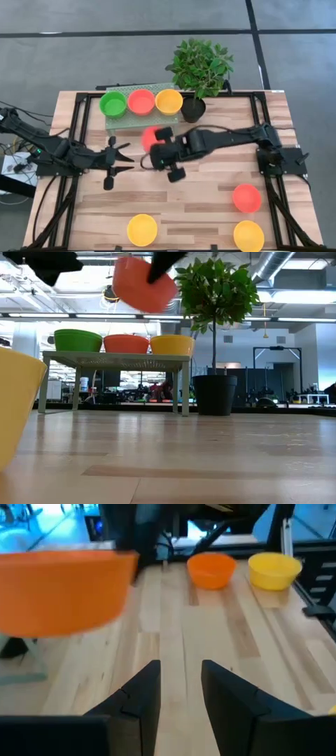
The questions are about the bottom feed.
Advance the TCP 40 millimetres along its approach direction: would it remain short of the lifted bowl at pixel (48, 577)? Answer in JSON.
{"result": false}

which direction should the robot hand go, and how much, to face the lifted bowl at pixel (48, 577) straight on
(in millimetres) A rough figure will do. Answer in JSON. Positive means right and down.
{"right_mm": -65, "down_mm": -43}

